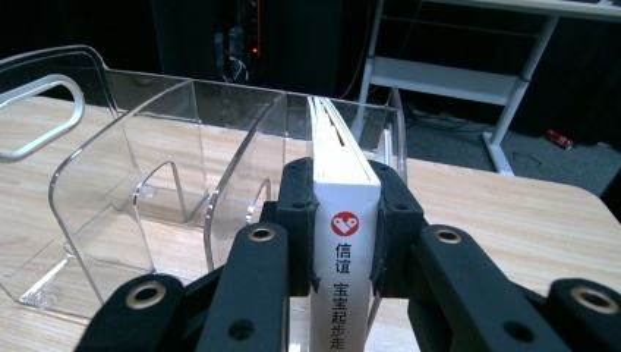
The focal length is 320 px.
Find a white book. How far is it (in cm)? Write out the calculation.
Location: (346, 182)
Opposite edges: (315, 223), (375, 223)
Span in pixels = 375 − 315 = 60 px
True span ≈ 1.6 cm
Distance = focal length × true span ÷ span in pixels = 320 × 1.6 ÷ 60 = 8.5 cm
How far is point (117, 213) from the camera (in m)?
0.198
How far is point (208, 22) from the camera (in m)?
1.290
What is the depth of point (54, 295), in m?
0.230
